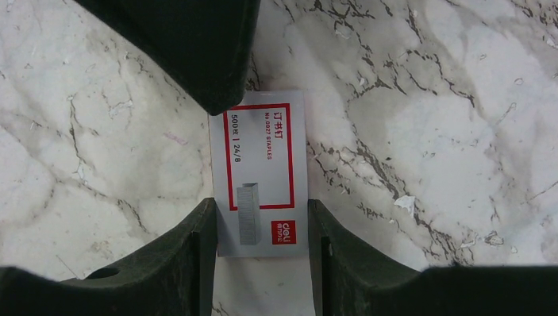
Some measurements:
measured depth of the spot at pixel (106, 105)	15.0cm
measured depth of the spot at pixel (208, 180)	15.2cm
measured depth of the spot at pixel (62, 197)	15.5cm
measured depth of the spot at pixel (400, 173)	15.0cm
